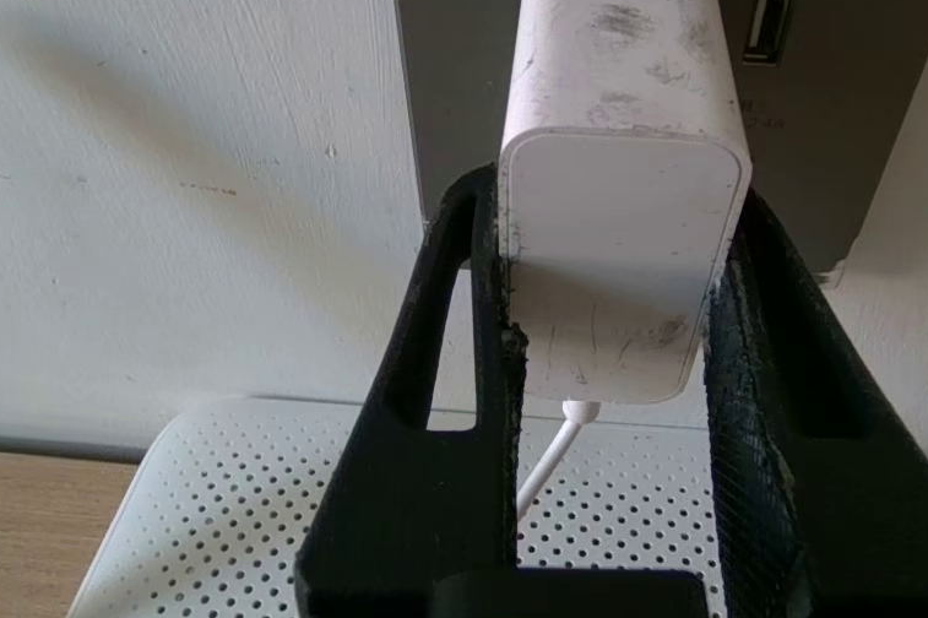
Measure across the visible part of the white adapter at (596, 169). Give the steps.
Real size ≈ 3.0 cm
Edge pixels: (499, 163), (749, 179)
Size in pixels = √((749 − 499)² + (179 − 163)²) = 251 px
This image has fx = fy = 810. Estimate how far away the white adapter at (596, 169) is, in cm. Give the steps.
Depth = focal length × real size ÷ size in pixels = 810 × 3.0 ÷ 251 = 9.7 cm
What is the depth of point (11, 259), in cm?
19.5
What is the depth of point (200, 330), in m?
0.20
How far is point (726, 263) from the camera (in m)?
0.10
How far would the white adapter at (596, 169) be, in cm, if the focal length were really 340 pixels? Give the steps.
Depth = focal length × real size ÷ size in pixels = 340 × 3.0 ÷ 251 = 4.1 cm
